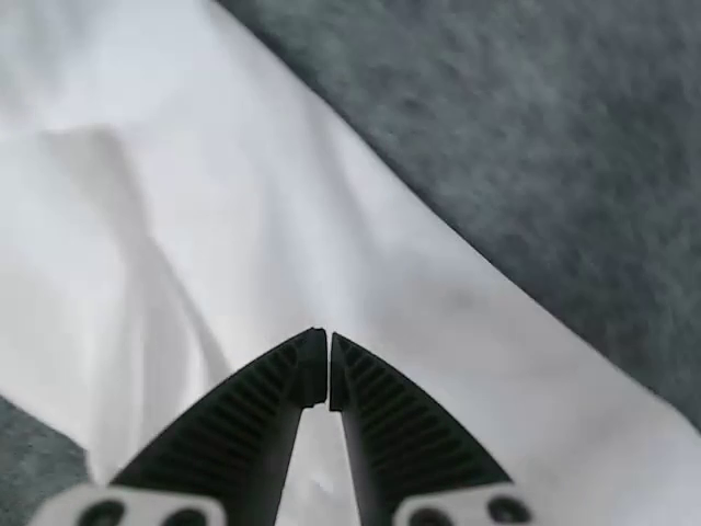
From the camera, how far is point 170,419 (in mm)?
174

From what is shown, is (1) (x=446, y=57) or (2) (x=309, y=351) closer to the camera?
(2) (x=309, y=351)

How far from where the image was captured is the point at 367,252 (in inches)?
6.55

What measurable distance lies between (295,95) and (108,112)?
5.6 cm

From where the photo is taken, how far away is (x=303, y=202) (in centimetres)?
16.0

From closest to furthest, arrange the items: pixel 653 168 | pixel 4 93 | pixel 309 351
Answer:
pixel 309 351 < pixel 4 93 < pixel 653 168

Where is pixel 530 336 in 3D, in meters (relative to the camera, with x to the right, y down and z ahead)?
(0.061, 0.027, 0.179)

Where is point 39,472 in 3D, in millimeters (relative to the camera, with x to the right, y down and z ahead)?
(-114, 74, 175)

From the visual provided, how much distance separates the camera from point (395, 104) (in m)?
0.156

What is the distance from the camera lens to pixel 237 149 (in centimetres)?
15.5

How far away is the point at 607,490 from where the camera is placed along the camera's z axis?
0.650 ft

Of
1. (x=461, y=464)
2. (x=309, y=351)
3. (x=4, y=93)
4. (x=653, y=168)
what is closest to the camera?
(x=461, y=464)

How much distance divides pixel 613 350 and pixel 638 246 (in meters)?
0.040

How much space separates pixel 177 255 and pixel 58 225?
0.037 metres

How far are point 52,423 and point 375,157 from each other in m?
0.143

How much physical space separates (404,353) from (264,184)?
76 mm

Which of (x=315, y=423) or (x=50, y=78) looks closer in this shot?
(x=50, y=78)

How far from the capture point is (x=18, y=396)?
0.548 ft

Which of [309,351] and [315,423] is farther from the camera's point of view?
[315,423]

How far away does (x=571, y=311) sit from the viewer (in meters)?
0.179

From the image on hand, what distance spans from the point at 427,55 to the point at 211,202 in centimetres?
8.2

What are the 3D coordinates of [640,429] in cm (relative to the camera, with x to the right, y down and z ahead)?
(10.8, 6.4, 19.3)

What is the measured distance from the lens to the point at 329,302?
0.169m
